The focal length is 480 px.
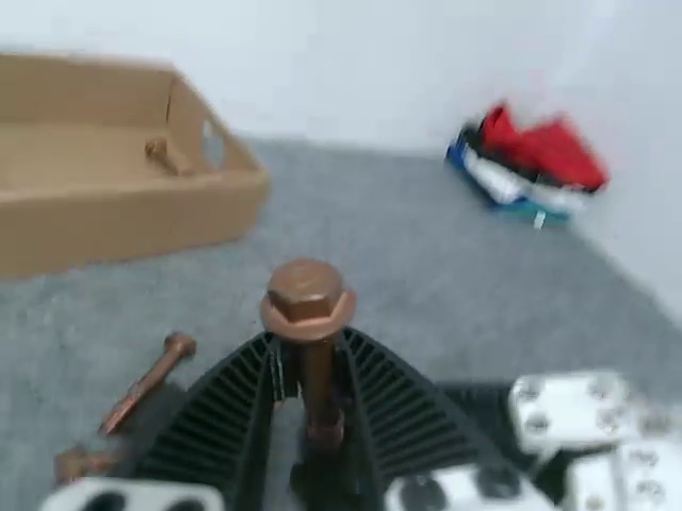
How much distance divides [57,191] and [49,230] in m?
0.025

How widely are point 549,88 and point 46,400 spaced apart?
2.448 feet

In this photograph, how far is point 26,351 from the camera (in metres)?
0.272

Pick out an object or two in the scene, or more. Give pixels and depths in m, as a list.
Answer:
- bolt [308,302]: 0.106 m

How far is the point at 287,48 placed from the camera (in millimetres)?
503

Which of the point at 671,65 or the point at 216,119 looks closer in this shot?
the point at 216,119

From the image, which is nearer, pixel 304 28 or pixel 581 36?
pixel 304 28

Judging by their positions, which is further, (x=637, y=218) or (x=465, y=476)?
(x=637, y=218)

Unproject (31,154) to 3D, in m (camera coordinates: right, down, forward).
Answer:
(-0.248, -0.081, 0.389)

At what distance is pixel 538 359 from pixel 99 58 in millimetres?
477

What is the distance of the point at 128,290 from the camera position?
1.081 ft

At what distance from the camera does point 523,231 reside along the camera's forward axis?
644 millimetres

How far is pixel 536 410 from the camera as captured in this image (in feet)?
0.437

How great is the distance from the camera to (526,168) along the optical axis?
0.651 m

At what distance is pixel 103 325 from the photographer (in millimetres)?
304

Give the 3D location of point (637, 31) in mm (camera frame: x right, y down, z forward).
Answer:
(392, -295, 630)

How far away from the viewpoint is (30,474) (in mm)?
229

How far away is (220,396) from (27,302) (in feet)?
0.840
